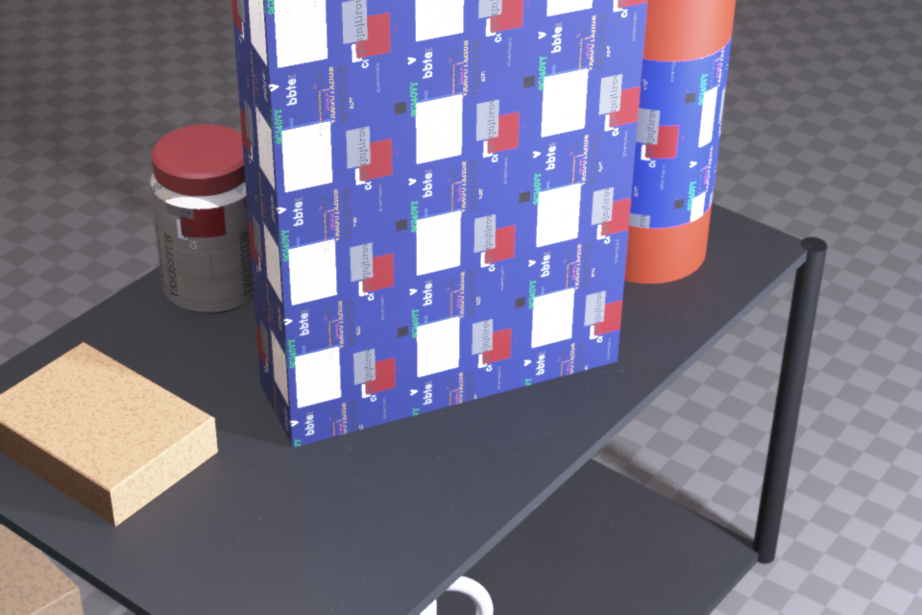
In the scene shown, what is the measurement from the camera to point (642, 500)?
127.1 centimetres

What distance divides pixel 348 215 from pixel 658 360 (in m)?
0.227

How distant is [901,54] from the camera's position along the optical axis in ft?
5.986

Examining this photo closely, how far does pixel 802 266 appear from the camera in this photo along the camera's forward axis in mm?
1080

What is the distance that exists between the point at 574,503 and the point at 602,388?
0.320 meters

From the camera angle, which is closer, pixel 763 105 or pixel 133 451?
pixel 133 451

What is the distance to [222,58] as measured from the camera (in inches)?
70.92

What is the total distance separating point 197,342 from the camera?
99.2 cm

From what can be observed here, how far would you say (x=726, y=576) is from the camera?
121.1cm

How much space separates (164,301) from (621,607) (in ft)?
1.271

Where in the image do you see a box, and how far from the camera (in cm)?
(103, 432), 89.2 cm

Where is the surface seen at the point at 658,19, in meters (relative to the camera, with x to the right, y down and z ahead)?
(0.106, -0.154, 0.937)

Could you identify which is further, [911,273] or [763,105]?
[763,105]

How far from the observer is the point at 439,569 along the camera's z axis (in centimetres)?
85.2

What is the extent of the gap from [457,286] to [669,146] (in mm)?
166

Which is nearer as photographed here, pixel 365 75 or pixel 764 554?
pixel 365 75

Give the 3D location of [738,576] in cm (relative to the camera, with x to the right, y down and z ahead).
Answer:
(19.2, 18.6, 121.1)

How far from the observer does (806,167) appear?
5.403 feet
